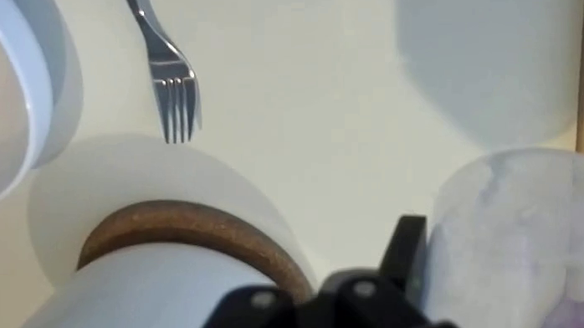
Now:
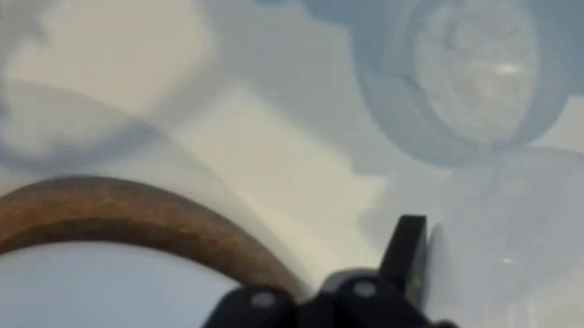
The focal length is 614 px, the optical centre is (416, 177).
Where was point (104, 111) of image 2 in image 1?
[234, 176]
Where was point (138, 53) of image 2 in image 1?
[269, 155]
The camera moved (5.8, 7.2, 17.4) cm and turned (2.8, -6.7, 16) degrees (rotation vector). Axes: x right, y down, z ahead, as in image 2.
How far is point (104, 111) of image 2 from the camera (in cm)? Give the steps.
In image 1: (234, 176)
Lens distortion: small
Without the rotation = (234, 176) rotated by (-2.8, 6.7, -16) degrees = (319, 245)
Disparity in x = 319 − 104 = 215 px
Pixels from centre = 319 − 416 = -97 px
Depth = (focal length × move right − pixels from centre × move ahead) ÷ disparity = (614 × 5.8 − (-97) × 17.4) ÷ 215 = (3561.2 − (-1687.8)) ÷ 215 = 5249 ÷ 215 = 24.4 cm
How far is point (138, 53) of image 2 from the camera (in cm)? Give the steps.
In image 1: (269, 155)
Lens distortion: small
Without the rotation = (269, 155) rotated by (-2.8, 6.7, -16) degrees = (346, 216)
Disparity in x = 346 − 138 = 208 px
Pixels from centre = 346 − 416 = -70 px
Depth = (focal length × move right − pixels from centre × move ahead) ÷ disparity = (614 × 5.8 − (-70) × 17.4) ÷ 208 = (3561.2 − (-1218)) ÷ 208 = 4779.2 ÷ 208 = 23.0 cm
